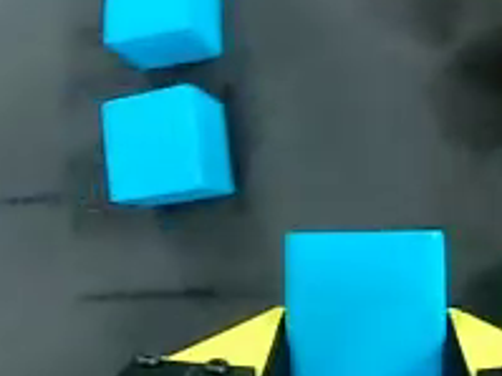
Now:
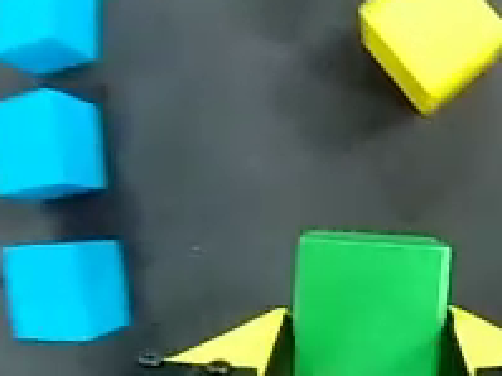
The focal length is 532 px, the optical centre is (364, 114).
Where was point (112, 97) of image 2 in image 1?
[239, 96]
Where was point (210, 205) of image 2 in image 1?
[356, 210]
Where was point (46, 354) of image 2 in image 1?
hidden
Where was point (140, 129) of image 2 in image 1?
[275, 130]
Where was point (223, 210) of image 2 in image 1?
[369, 215]
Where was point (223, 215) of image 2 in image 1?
[369, 221]
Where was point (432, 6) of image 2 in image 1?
out of view
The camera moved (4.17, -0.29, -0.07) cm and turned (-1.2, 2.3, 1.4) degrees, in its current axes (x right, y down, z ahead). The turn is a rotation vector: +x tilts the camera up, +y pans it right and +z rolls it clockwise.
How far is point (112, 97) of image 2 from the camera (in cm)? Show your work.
Same point in image 1: (239, 96)
Lens distortion: too large to triangulate
Depth ≈ 17.5 cm
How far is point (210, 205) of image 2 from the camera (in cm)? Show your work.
Same point in image 1: (356, 210)
Lens distortion: too large to triangulate
Depth ≈ 16.8 cm
